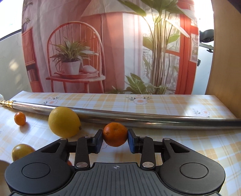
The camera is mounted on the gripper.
Operator: What depth does the camera see the pole at pixel (150, 118) at?
[1] 63.7 cm
[2] 19.1 cm
[3] 116.3 cm
[4] 34.9 cm
Robot: 2
Operator: What distance separates the small smooth tangerine at pixel (115, 134) from the camera?
[1] 6.9 cm
[2] 22.8 cm
[3] 12.5 cm
Robot: 3
Operator: I want to know how far the lemon at pixel (64, 121) is from the camera.
[1] 36.3 cm
[2] 16.9 cm
[3] 7.8 cm
Robot: 2
Operator: how much further back is point (61, 64) compared to point (177, 77)
[1] 13.3 cm
[2] 7.1 cm
[3] 24.8 cm
Robot: 1
